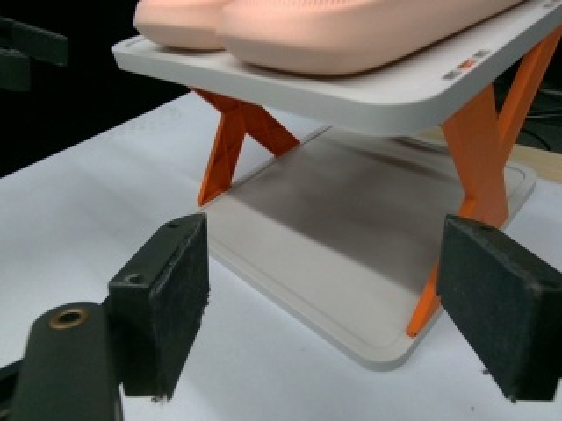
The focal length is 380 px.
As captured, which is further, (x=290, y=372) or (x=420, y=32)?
(x=290, y=372)

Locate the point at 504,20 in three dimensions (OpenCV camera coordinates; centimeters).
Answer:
(11.4, -9.7, 19.1)

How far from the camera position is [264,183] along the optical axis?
40.5 cm

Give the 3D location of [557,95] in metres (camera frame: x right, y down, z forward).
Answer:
(1.357, -0.565, 1.841)

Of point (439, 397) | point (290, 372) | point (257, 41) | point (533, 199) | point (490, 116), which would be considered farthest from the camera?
point (533, 199)

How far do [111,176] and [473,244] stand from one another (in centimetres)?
47.6

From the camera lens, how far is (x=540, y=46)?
0.673ft

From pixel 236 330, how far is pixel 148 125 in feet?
1.373

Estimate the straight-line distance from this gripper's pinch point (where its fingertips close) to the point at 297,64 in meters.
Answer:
0.077

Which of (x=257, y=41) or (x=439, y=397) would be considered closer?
(x=257, y=41)

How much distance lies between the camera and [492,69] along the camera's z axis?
0.157 m

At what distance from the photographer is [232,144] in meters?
0.384

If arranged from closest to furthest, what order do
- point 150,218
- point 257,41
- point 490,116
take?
point 257,41 → point 490,116 → point 150,218

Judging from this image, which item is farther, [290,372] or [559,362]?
[290,372]

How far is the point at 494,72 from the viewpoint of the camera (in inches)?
6.30

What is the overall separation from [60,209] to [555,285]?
480 mm

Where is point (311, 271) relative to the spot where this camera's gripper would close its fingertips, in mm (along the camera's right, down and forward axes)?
(14, 41, 188)

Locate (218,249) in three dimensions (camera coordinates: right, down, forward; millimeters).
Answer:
(-54, 34, 333)

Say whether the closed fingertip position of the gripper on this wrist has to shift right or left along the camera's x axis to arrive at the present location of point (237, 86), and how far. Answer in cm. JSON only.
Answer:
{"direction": "left", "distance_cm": 3.1}

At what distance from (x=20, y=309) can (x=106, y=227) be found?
0.353 feet

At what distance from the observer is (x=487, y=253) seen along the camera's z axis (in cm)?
7.9

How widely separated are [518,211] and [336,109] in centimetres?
26.7

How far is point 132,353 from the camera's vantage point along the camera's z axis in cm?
7.0

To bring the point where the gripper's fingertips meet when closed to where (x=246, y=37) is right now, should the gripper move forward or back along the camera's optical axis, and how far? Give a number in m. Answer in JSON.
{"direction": "forward", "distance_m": 0.042}

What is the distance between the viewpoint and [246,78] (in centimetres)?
17.3

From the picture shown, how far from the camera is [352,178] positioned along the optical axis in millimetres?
390
